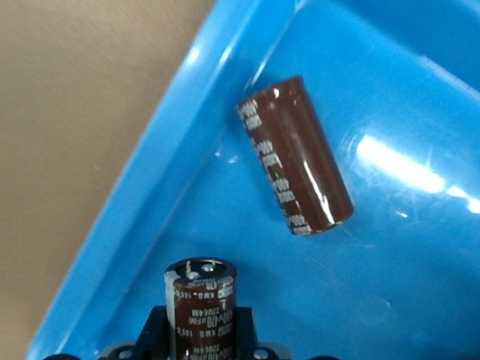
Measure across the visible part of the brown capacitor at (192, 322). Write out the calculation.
Physical span ≈ 2.7 cm
Endpoints: (168, 322), (235, 322)
Apparent span = 235 - 168 = 67 px
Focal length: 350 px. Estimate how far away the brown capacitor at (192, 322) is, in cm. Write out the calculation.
Depth = focal length × physical span / apparent span = 350 × 2.7 / 67 = 14.1 cm
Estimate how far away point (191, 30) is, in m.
0.157
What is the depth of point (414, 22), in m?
0.140
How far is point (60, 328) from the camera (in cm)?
15.8
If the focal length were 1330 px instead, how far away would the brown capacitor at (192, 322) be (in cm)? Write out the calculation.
Depth = focal length × physical span / apparent span = 1330 × 2.7 / 67 = 53.6 cm
